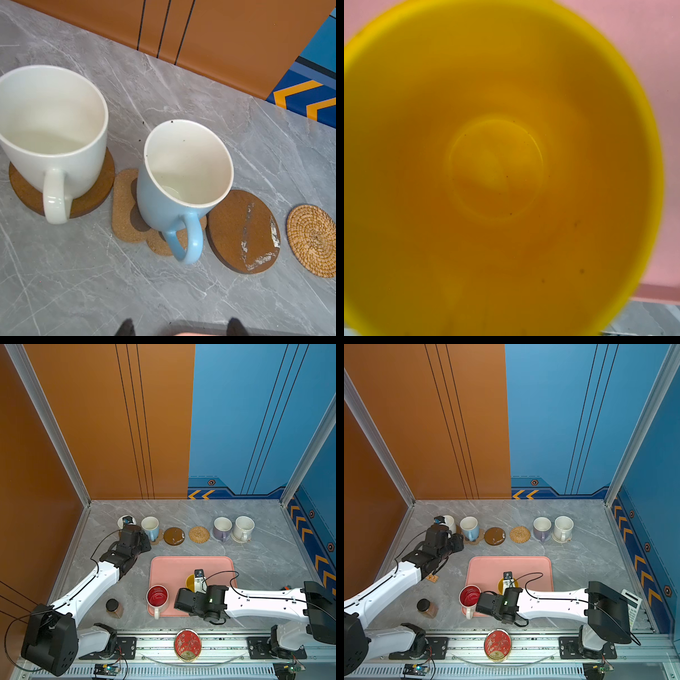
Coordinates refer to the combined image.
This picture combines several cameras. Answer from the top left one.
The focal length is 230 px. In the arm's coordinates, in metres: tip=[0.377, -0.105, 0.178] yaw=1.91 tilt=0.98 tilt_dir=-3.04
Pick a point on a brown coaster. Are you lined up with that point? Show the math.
Brown coaster: pixel (89, 202)
Spot straight below the gripper: (125, 331)
Offset right in the picture ≈ -0.054 m
Offset up in the picture ≈ 0.121 m
Picture right, in the arm's axes = (cos(yaw), sin(yaw)) = (cos(1.91), sin(1.91)) = (-0.333, 0.943)
Picture up, in the arm's axes = (-sin(yaw), cos(yaw)) = (-0.943, -0.333)
Move = offset right × picture right + offset up × picture up = -0.054 × (-0.333, 0.943) + 0.121 × (-0.943, -0.333) = (-0.096, -0.091) m
Goal = tip + move = (0.377, -0.105) + (-0.096, -0.091) = (0.281, -0.196) m
Distance to move = √((-0.096)² + (-0.091)²) = 0.132 m
Lined up (within 0.02 m)? 0.132 ≥ 0.02, so no
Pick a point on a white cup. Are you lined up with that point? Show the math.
White cup: pixel (46, 117)
Spot straight below the gripper: (125, 331)
Offset right in the picture ≈ -0.100 m
Offset up in the picture ≈ 0.168 m
Picture right, in the arm's axes = (cos(yaw), sin(yaw)) = (cos(1.91), sin(1.91)) = (-0.333, 0.943)
Picture up, in the arm's axes = (-sin(yaw), cos(yaw)) = (-0.943, -0.333)
Move = offset right × picture right + offset up × picture up = -0.100 × (-0.333, 0.943) + 0.168 × (-0.943, -0.333) = (-0.125, -0.150) m
Goal = tip + move = (0.377, -0.105) + (-0.125, -0.150) = (0.252, -0.255) m
Distance to move = √((-0.125)² + (-0.150)²) = 0.195 m
Lined up (within 0.02 m)? 0.195 ≥ 0.02, so no
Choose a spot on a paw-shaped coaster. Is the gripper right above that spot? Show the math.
Paw-shaped coaster: pixel (124, 209)
Spot straight below the gripper: (125, 331)
Offset right in the picture ≈ -0.015 m
Offset up in the picture ≈ 0.120 m
Picture right, in the arm's axes = (cos(yaw), sin(yaw)) = (cos(1.91), sin(1.91)) = (-0.333, 0.943)
Picture up, in the arm's axes = (-sin(yaw), cos(yaw)) = (-0.943, -0.333)
Move = offset right × picture right + offset up × picture up = -0.015 × (-0.333, 0.943) + 0.120 × (-0.943, -0.333) = (-0.108, -0.054) m
Goal = tip + move = (0.377, -0.105) + (-0.108, -0.054) = (0.269, -0.159) m
Distance to move = √((-0.108)² + (-0.054)²) = 0.121 m
Lined up (within 0.02 m)? 0.121 ≥ 0.02, so no
